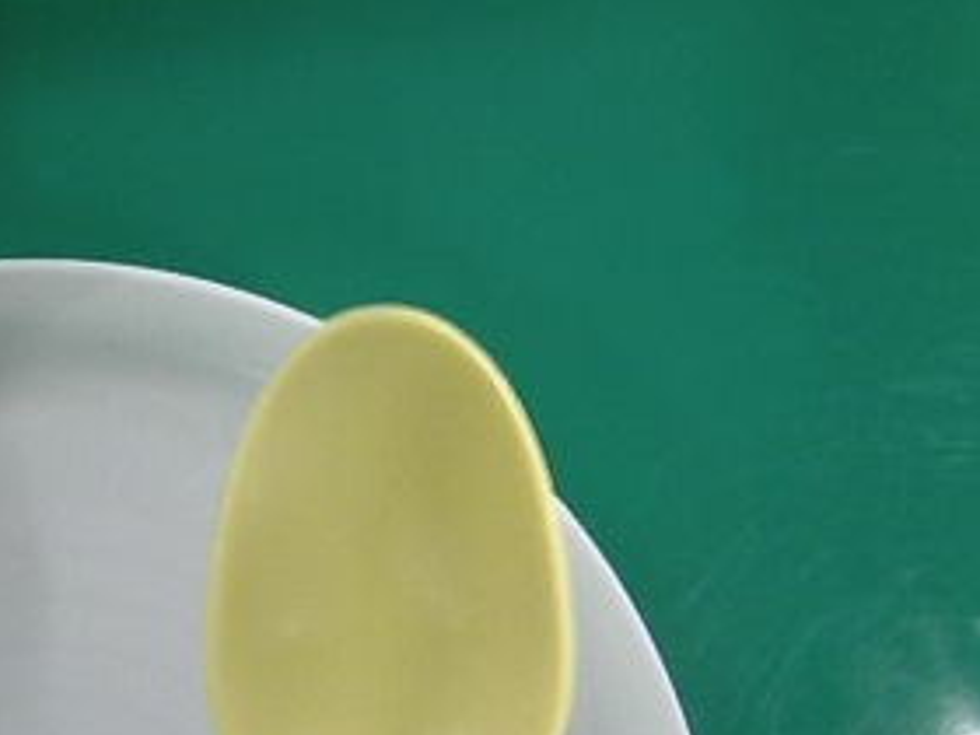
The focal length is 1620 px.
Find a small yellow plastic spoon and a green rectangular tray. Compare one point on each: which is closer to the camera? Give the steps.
Small yellow plastic spoon: at (390, 621), depth ~ 15.1 cm
Green rectangular tray: at (841, 54), depth ~ 24.5 cm
Comparison: 15.1 < 24.5
Closer to the camera: small yellow plastic spoon
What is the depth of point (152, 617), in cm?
23.5
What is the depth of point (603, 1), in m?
0.244
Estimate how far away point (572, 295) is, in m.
0.244
